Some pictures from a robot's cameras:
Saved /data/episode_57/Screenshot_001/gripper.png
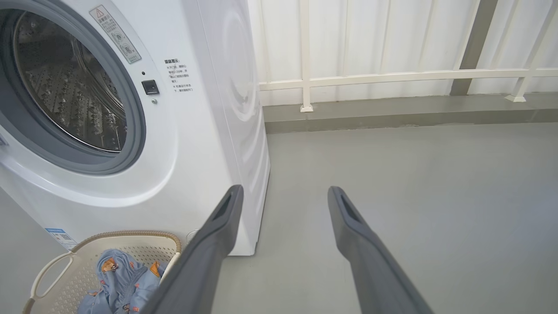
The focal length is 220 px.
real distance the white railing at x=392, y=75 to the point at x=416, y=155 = 41.5 centimetres
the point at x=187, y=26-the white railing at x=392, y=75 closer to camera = The point at x=187, y=26
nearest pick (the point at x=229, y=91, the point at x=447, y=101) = The point at x=229, y=91
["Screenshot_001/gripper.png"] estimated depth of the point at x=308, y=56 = 101.4 centimetres
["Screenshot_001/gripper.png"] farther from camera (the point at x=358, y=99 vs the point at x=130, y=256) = The point at x=358, y=99
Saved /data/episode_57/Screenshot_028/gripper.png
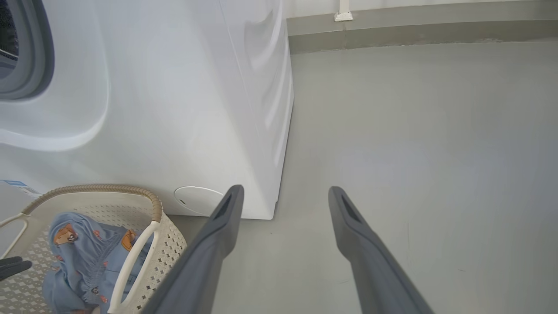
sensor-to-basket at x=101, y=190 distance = 35.5 centimetres
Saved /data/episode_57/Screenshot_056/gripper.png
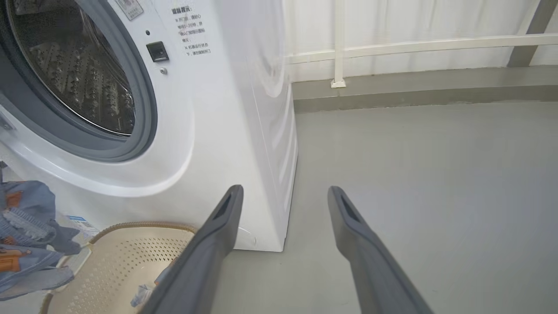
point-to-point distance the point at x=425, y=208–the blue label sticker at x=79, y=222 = 89.1 centimetres
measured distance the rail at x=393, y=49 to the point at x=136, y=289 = 119.5 centimetres
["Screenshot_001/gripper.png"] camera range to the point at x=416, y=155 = 86.1 centimetres
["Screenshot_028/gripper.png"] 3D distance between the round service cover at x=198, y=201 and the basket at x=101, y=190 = 16.6 centimetres
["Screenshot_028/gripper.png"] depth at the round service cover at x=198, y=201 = 35.9 centimetres
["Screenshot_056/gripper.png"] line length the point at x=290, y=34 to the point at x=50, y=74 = 83.3 centimetres
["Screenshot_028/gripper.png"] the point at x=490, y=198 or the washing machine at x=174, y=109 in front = The washing machine at x=174, y=109
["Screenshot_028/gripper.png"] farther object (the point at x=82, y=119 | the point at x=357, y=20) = The point at x=357, y=20
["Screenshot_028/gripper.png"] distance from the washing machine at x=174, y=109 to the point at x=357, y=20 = 88.0 centimetres
